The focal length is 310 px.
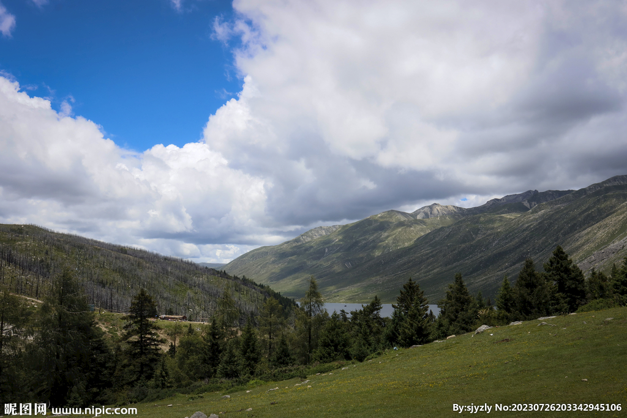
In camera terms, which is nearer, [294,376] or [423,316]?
[294,376]

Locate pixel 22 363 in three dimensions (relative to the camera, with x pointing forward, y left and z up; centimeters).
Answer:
(3572, 3332, -1766)

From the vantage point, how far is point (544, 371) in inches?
855

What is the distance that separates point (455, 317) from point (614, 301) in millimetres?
41057

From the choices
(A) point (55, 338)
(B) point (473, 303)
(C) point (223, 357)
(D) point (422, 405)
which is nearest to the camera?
(D) point (422, 405)

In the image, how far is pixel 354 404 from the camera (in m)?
21.6

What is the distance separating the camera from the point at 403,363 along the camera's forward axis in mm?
35156

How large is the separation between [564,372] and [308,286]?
146ft

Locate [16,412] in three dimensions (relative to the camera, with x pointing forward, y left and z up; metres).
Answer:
(31.95, 30.38, -20.81)

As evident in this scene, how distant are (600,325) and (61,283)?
5946 centimetres

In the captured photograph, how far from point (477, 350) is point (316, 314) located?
1258 inches

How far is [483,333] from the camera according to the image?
1640 inches

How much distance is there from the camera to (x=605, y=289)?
221ft

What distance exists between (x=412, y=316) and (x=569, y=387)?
38166mm

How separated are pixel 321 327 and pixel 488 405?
43.4 meters

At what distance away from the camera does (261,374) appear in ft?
155

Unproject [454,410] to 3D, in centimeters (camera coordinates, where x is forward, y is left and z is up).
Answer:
(1794, -811, -1158)

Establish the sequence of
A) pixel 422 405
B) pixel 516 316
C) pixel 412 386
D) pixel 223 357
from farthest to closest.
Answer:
pixel 516 316 → pixel 223 357 → pixel 412 386 → pixel 422 405

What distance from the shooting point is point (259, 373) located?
156ft

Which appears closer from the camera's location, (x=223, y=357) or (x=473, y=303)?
(x=223, y=357)

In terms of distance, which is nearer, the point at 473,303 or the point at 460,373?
the point at 460,373

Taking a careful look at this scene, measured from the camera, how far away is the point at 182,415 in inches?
984

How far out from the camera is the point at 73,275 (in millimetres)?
41688
